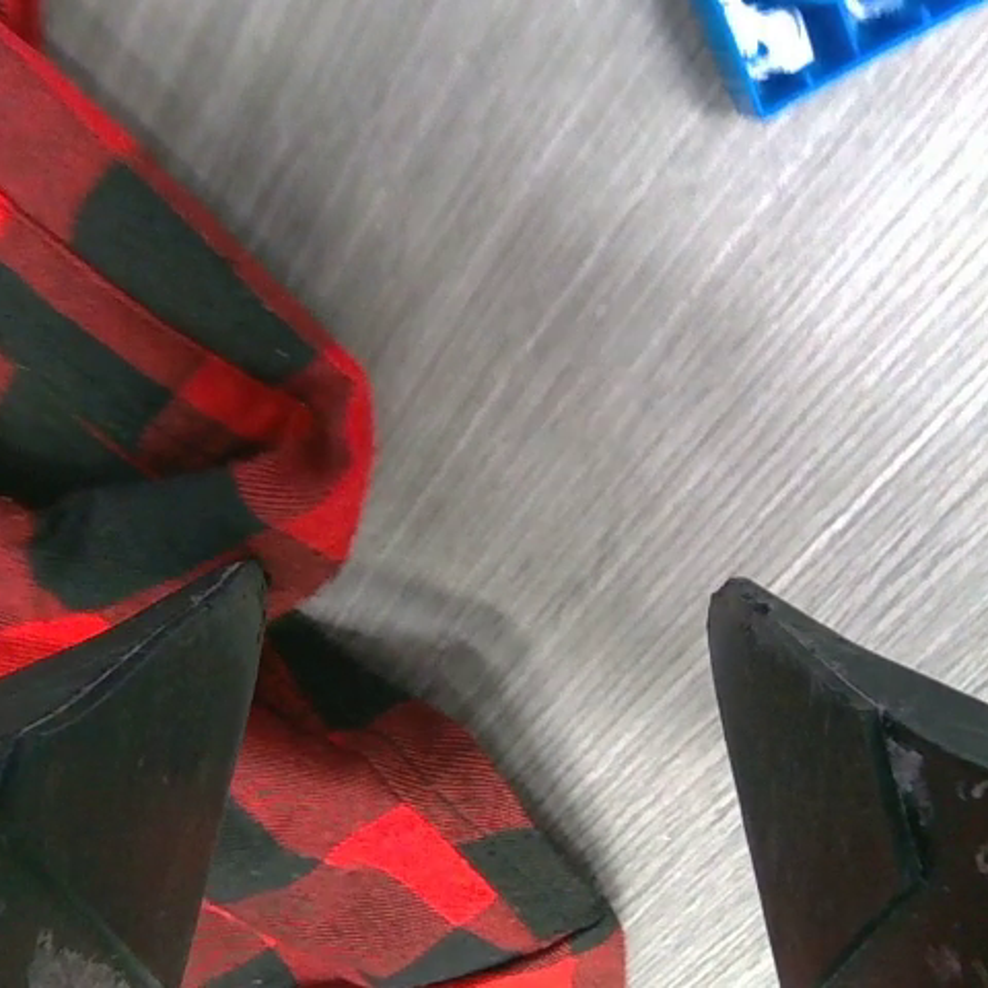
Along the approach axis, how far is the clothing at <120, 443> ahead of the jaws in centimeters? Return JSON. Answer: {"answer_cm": 3}
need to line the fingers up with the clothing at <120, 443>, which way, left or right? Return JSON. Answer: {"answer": "left"}
